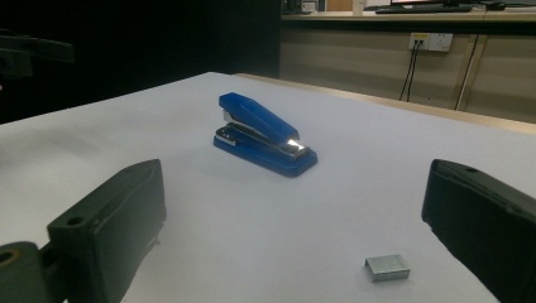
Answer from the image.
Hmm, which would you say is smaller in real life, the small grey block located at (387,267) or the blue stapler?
small grey block
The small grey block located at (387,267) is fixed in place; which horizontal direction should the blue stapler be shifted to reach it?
right
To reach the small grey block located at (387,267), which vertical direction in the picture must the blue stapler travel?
down
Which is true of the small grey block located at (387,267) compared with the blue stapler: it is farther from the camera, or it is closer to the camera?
closer
